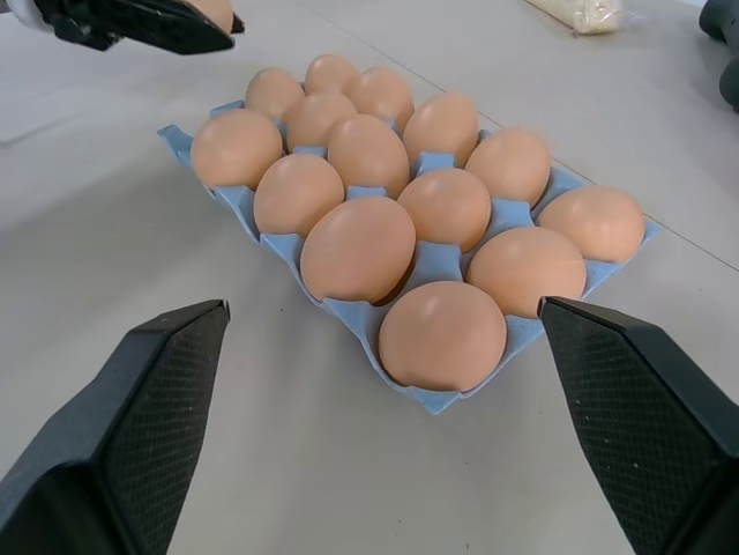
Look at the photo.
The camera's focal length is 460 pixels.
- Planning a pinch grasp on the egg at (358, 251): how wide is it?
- 0.043 m
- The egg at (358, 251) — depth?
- 0.176 m
